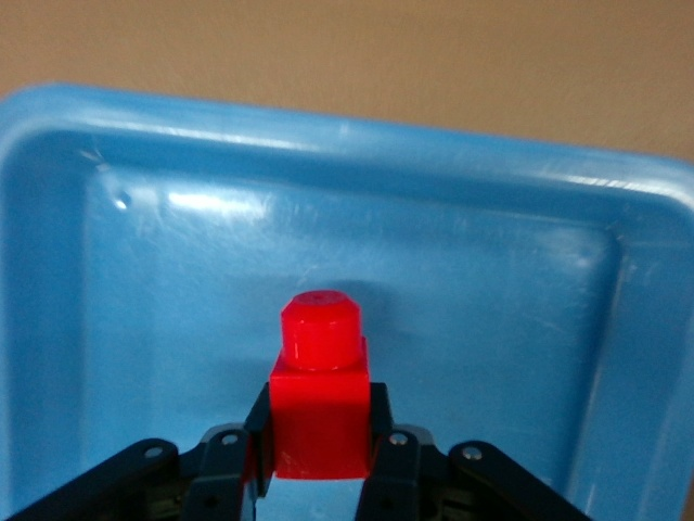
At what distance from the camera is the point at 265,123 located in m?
0.134

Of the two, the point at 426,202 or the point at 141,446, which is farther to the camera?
the point at 426,202

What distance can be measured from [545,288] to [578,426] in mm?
62

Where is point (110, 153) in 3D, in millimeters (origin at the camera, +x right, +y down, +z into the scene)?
(-87, -41, 152)

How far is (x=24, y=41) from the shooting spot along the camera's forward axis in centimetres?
15.9

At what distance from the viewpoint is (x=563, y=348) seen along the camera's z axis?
0.571 ft

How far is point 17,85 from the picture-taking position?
162 mm

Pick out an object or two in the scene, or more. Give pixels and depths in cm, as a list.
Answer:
- block [320, 396]: 13.1 cm

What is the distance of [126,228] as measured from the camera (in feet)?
0.555

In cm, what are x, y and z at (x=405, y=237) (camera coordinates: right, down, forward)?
(2.2, -1.1, 16.8)

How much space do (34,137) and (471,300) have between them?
0.167 meters

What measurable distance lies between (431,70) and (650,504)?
0.595 ft

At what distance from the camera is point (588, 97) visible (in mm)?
159

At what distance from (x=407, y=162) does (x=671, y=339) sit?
0.113 meters

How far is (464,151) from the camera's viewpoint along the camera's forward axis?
135 mm

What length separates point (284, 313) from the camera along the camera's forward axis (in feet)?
0.453

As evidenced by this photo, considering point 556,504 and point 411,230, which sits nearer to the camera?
point 556,504
